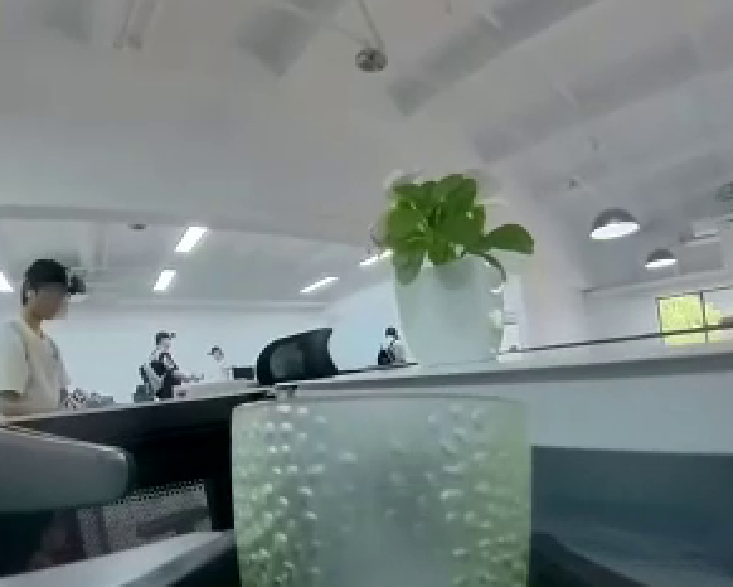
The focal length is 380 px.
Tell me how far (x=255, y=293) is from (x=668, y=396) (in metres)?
6.154

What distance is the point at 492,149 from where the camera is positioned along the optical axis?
4.302 m

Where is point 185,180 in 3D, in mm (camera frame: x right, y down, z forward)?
(-1365, -880, 2754)

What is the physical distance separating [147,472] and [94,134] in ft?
9.922

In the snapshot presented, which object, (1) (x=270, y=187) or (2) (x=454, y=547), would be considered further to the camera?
(1) (x=270, y=187)

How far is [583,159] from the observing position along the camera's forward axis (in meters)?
4.069

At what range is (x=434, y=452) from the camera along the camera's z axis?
5.9cm

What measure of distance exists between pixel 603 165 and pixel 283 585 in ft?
16.853

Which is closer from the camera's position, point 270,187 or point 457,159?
point 270,187

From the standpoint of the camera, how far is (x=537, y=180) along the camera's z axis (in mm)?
4522

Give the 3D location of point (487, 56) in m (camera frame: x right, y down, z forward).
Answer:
(1.043, -2.159, 3.124)

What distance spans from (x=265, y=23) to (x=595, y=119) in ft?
10.717

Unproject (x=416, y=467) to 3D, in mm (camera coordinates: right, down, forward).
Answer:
(8, 28, 58)

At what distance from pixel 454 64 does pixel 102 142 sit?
2977 mm

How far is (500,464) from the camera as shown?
6.3 centimetres

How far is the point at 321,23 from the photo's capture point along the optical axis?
2177 millimetres

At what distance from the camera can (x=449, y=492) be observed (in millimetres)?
58

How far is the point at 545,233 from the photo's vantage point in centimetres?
505.0

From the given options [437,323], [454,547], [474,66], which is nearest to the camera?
[454,547]

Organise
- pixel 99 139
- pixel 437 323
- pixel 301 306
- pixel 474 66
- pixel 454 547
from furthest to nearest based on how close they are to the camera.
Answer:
pixel 301 306 → pixel 474 66 → pixel 99 139 → pixel 437 323 → pixel 454 547

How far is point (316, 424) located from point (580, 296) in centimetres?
640.9

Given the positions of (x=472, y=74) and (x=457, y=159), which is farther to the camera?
(x=457, y=159)

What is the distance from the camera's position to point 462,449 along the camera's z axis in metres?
0.060
